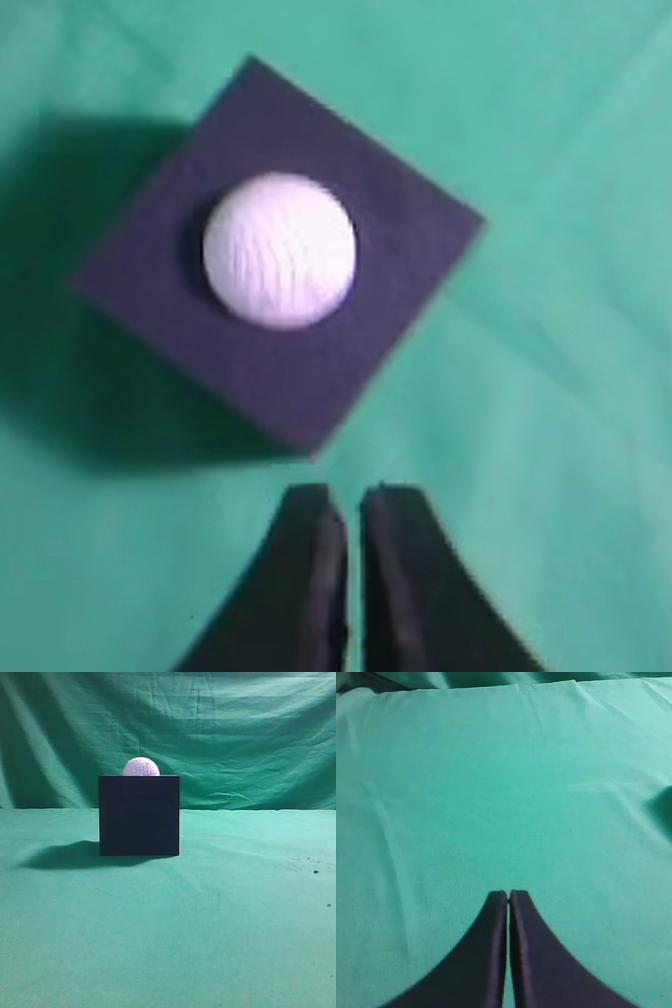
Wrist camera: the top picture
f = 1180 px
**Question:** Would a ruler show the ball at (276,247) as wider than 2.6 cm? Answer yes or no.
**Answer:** yes

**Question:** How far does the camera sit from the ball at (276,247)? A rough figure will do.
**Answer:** Looks like 0.31 m.

